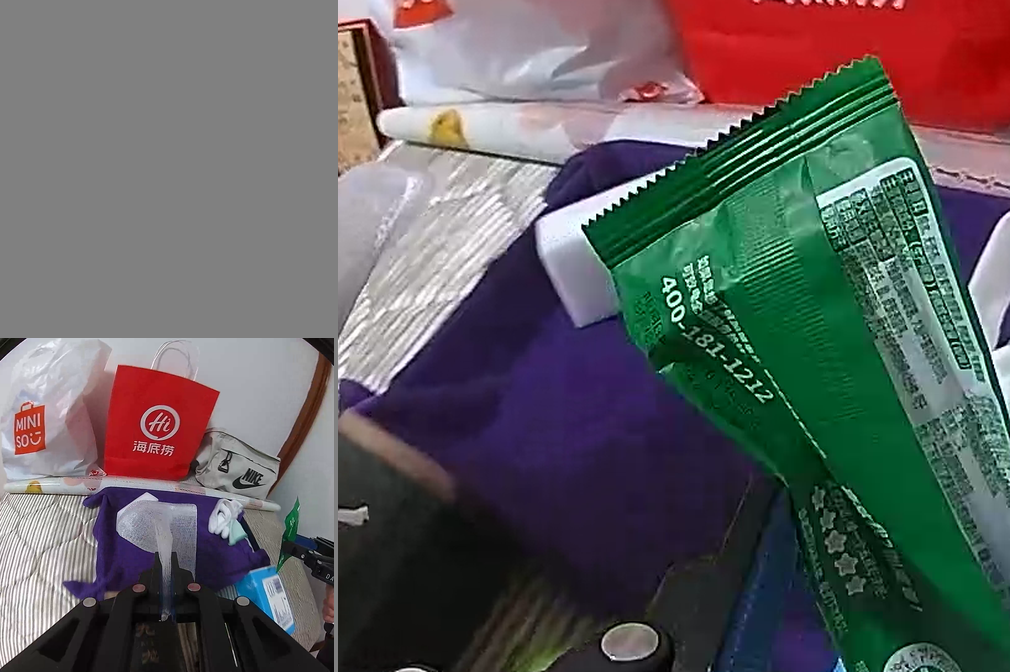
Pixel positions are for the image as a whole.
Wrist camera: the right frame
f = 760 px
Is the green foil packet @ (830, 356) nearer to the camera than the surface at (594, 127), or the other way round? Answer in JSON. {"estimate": "green foil packet @ (830, 356)"}
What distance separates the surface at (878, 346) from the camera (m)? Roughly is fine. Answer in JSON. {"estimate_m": 0.10}
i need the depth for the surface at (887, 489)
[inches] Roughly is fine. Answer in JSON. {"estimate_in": 4}
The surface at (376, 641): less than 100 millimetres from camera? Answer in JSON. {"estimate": false}
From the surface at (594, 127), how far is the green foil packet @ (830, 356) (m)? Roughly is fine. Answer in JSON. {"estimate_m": 0.37}
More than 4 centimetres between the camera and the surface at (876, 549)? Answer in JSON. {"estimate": true}
